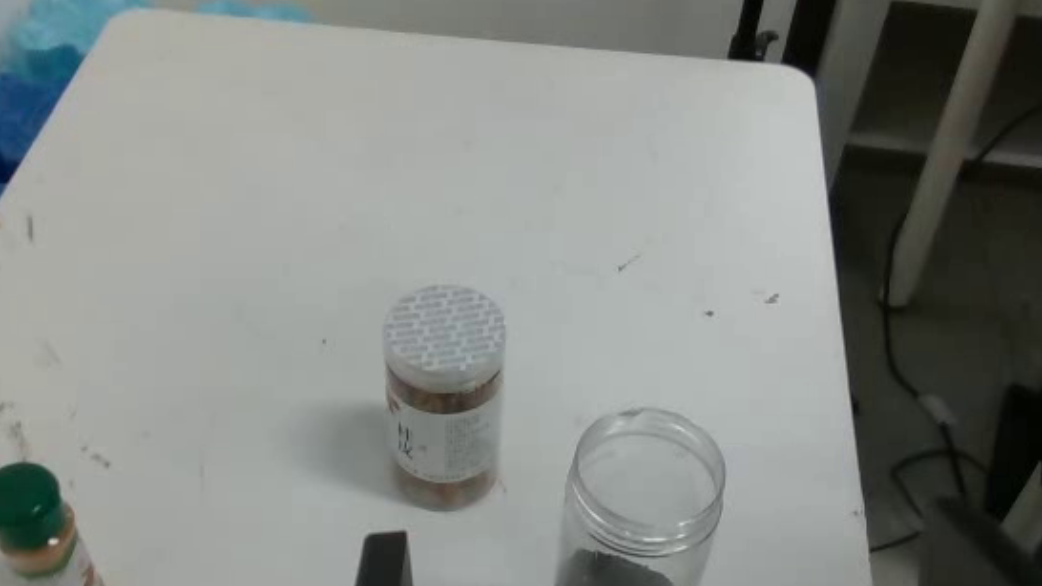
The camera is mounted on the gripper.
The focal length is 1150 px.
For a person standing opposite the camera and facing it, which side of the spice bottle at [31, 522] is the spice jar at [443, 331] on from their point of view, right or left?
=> Left
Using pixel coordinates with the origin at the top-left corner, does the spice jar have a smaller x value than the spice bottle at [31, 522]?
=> No
